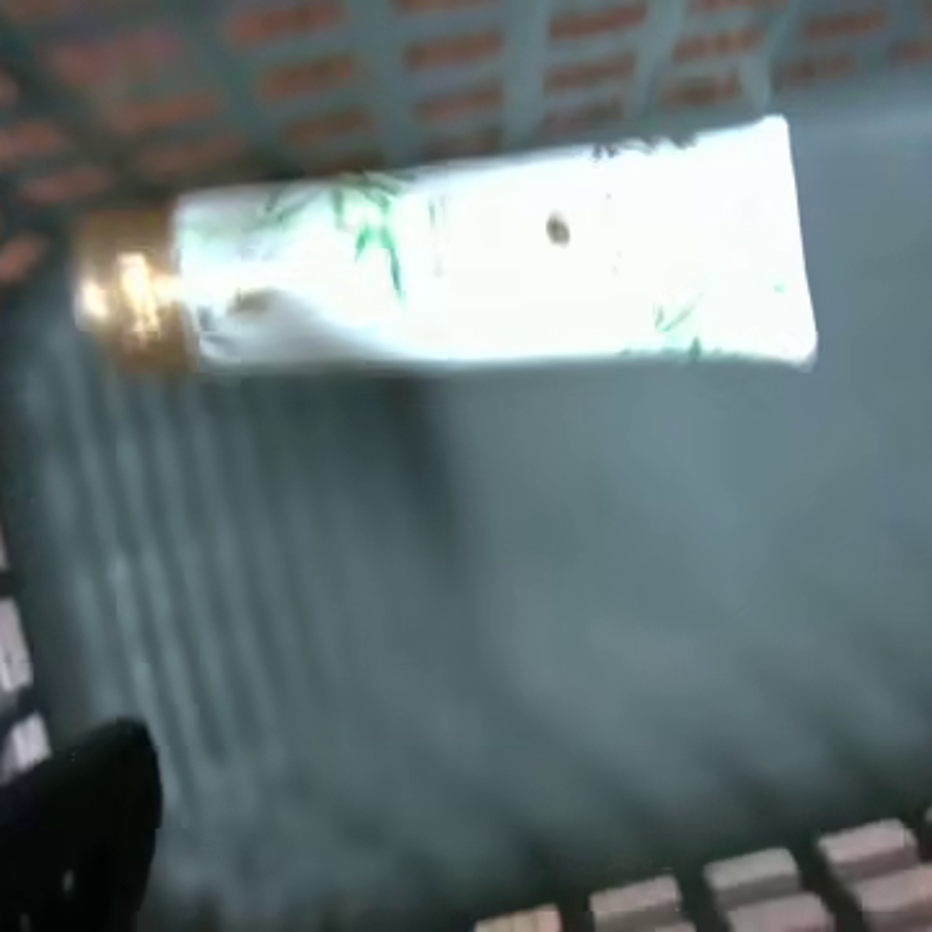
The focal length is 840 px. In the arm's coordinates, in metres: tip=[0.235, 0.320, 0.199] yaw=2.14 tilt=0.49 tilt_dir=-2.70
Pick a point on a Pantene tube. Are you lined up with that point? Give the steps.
Pantene tube: pixel (596, 249)
Where the gripper would land: (492, 591)
Offset right in the picture ≈ 0.028 m
Offset up in the picture ≈ 0.101 m
Picture right, in the arm's axes = (cos(yaw), sin(yaw)) = (cos(2.14), sin(2.14)) = (-0.539, 0.842)
Picture up, in the arm's axes = (-sin(yaw), cos(yaw)) = (-0.842, -0.539)
Move = offset right · picture right + offset up · picture up = 0.028 · (-0.539, 0.842) + 0.101 · (-0.842, -0.539) = (-0.100, -0.031) m
New position = tip + move = (0.235, 0.320) + (-0.100, -0.031) = (0.135, 0.289) m
Length of the move = √((-0.100)² + (-0.031)²) = 0.105 m
Lined up (within 0.02 m)? 0.105 ≥ 0.02, so no
